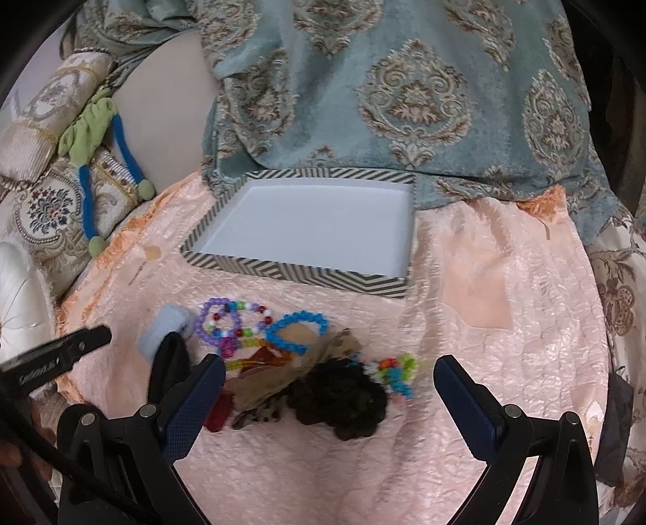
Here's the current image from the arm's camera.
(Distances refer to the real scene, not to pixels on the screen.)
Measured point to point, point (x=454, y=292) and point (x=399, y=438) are 0.165 m apart.
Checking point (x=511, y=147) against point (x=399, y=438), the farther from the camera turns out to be point (x=511, y=147).
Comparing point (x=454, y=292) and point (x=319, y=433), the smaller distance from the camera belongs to point (x=319, y=433).
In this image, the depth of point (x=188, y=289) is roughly 0.323 m.
